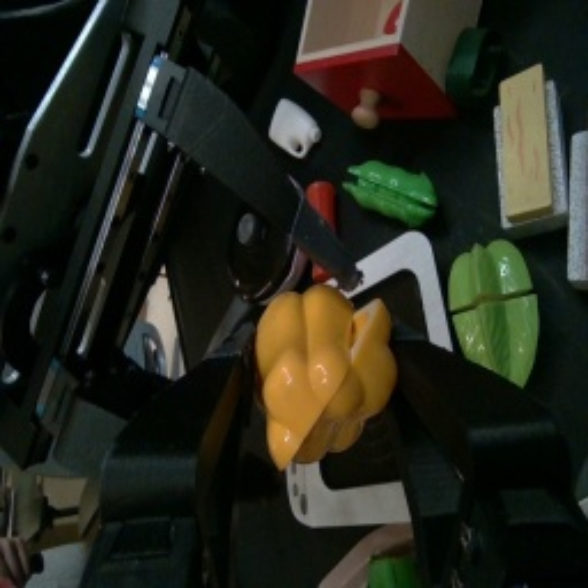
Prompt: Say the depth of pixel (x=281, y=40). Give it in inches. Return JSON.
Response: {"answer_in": 20.1}

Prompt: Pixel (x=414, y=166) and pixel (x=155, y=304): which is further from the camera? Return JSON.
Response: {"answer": "pixel (x=155, y=304)"}

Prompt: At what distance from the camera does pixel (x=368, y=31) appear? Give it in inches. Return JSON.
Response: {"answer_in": 14.2}

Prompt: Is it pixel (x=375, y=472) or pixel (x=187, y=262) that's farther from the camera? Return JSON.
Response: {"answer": "pixel (x=187, y=262)"}

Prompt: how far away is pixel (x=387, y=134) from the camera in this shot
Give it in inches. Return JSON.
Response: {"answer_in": 13.3}

